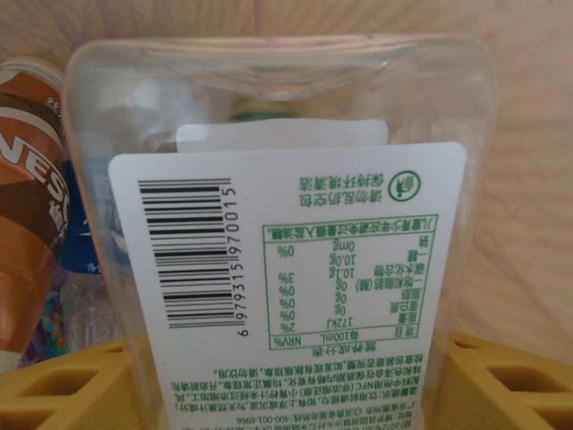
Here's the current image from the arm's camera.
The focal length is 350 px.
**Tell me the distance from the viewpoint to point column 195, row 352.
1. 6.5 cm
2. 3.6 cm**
1

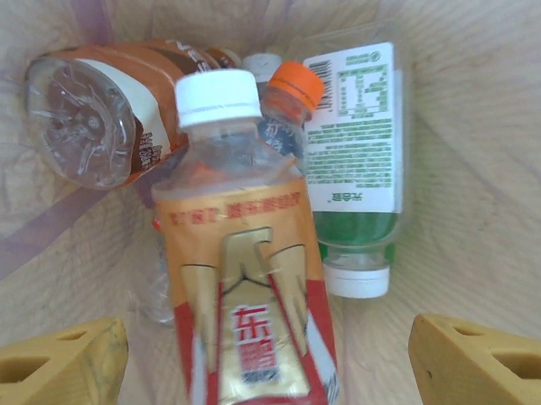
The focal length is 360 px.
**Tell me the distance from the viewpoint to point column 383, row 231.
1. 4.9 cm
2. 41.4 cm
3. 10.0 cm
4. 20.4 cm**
4

